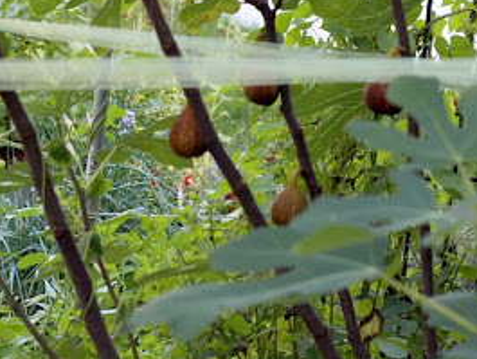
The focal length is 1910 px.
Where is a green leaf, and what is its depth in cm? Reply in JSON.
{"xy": [261, 291], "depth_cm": 125.0}
